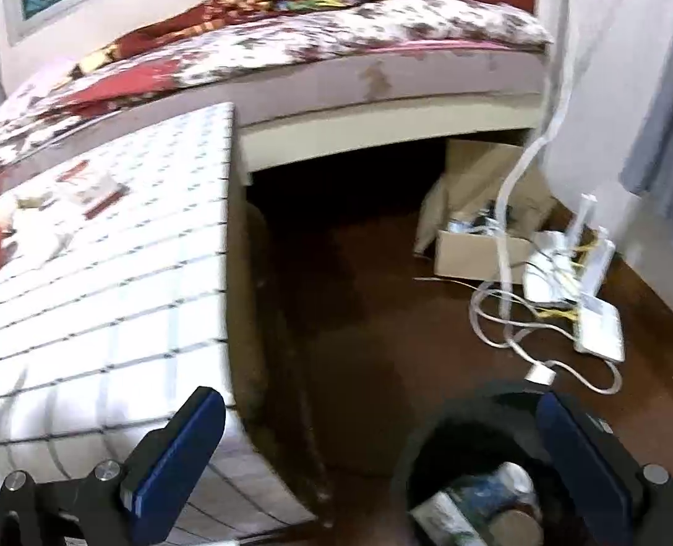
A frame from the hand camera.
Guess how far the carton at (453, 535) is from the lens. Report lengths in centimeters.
It's 34.9 centimeters away.
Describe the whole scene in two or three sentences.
A bed with patterned covers stands at the back of a room, with a white gridded surface in front of it on the left. On the brown floor to the right are an open cardboard box, white devices with antennas and a tangle of cables. A dark bin with some items inside sits in the foreground between two gripper fingers.
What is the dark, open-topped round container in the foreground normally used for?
It is normally used for holding rubbish.
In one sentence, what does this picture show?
It shows a gripper's view of a bedroom with a bed, a gridded surface, a bin, and cables and white devices on the floor.
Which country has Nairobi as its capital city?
Nairobi is the capital of Kenya.
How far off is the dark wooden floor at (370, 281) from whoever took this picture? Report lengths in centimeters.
Around 84.2 centimeters.
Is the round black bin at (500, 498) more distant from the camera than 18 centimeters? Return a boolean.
true
